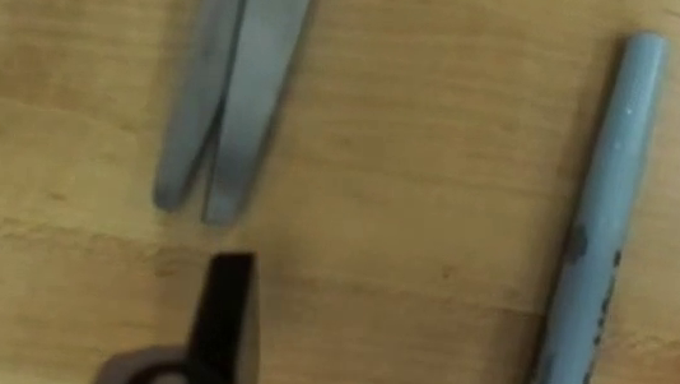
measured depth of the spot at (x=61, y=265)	6.5 inches
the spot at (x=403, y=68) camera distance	6.8 inches
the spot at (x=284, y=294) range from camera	6.8 inches
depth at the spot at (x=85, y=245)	6.5 inches
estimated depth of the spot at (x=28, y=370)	6.5 inches
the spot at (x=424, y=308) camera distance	7.0 inches
